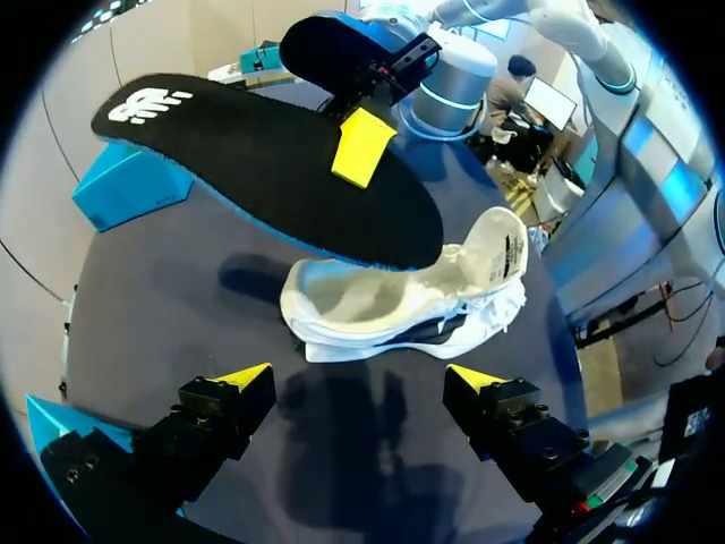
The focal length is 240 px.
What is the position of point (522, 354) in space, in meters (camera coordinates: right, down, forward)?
(0.230, 0.109, 0.271)

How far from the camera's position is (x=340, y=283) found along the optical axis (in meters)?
0.228

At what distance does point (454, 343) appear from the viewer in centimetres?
24.1

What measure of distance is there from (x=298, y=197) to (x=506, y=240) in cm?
15.4

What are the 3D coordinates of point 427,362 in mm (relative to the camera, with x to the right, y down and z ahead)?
(79, 99, 262)

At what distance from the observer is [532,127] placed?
136.8 centimetres

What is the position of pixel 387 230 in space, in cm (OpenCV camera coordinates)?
(1.4, -2.4, 12.2)

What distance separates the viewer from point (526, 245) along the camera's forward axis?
13.4cm

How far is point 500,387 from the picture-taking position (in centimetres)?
7.0

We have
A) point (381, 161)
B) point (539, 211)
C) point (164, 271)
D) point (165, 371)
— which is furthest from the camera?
point (539, 211)

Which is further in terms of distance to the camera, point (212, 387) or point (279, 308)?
point (279, 308)

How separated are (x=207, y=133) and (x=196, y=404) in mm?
107

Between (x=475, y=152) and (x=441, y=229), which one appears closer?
(x=441, y=229)

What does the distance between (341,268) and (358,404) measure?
0.148m

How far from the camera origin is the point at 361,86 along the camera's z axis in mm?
127

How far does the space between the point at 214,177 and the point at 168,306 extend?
0.295 meters

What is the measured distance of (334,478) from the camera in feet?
0.624

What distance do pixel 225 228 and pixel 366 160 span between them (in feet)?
0.991

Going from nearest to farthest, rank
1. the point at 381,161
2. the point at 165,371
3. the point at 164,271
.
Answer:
the point at 381,161
the point at 165,371
the point at 164,271

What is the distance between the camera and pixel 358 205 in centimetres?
11.4

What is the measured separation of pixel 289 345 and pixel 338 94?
257 mm

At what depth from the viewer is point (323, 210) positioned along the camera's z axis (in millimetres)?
101
